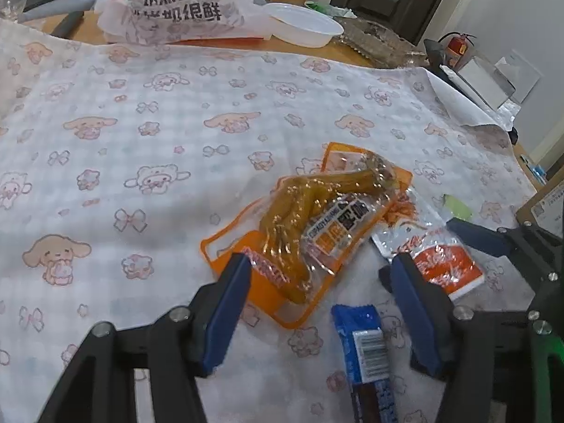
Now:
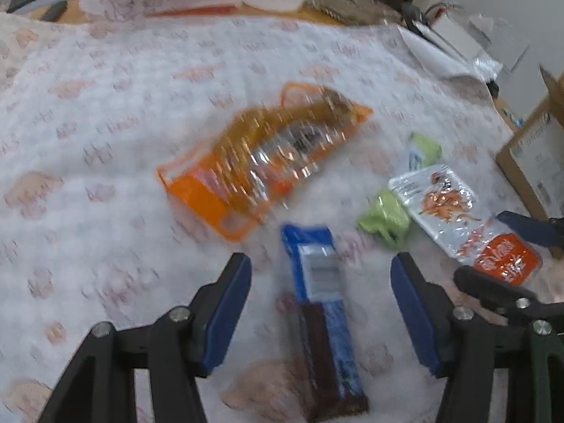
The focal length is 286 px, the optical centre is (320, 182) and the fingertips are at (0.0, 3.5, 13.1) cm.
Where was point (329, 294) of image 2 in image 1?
[379, 375]
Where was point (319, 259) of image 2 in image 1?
[370, 341]
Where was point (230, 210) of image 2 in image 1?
[283, 296]
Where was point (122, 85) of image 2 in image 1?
[148, 130]
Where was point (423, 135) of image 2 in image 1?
[453, 196]
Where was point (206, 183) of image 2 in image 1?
[257, 266]
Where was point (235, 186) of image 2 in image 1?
[287, 268]
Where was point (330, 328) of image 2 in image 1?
[380, 404]
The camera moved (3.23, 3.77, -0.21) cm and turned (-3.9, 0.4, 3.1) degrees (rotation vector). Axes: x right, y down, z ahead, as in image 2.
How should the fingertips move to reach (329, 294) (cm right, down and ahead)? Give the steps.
Match in image 1: (379, 375)
Lens distortion: too large to triangulate
Estimated depth ~ 13.7 cm
Right of the camera ~ 0.4 cm
Down from the camera ~ 5.7 cm
From the fingertips = (right, down, depth) - fingertips = (0.4, 5.7, 13.7) - (0.0, 3.5, 13.1) = (0.4, 2.2, 0.6) cm
Between the fingers? no
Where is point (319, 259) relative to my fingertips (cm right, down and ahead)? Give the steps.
Match in image 1: (370, 341)
Lens distortion: too large to triangulate
Estimated depth ~ 15.0 cm
Right of the camera = (x - centre x) * depth / focal length = (319 - 320) * 15.0 / 286 = -0.1 cm
Down from the camera = (y - centre y) * depth / focal length = (259 - 182) * 15.0 / 286 = 4.0 cm
From the fingertips = (right, down, depth) - fingertips = (-0.1, 4.0, 15.0) - (0.0, 3.5, 13.1) = (-0.1, 0.5, 1.9) cm
Between the fingers? no
